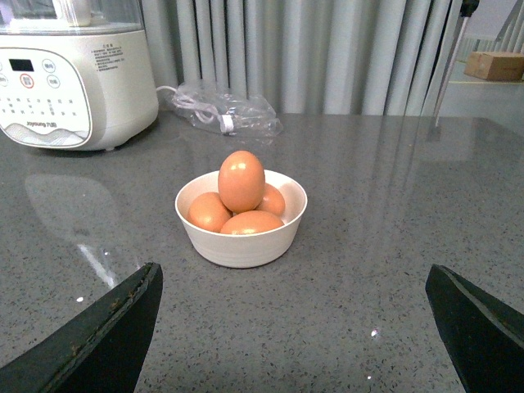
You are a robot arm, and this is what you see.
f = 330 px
**how far ahead along the gripper direction is the egg at (241, 181)
Roughly is fine. Tell me briefly.**
Around 17 cm forward.

**To get my fingers lined up with the egg at (241, 181), which way and how far do I move sideways? Roughly is fine. Tell me briefly.**
3 cm left or so.

**If the gripper were to line up with the bowl at (241, 246), would it shift left or right? Tell me briefly.**
The bowl at (241, 246)? left.

**Estimate depth: the bowl at (241, 246). Roughly is fine. Tell me briefly.**
Maybe 26 cm.

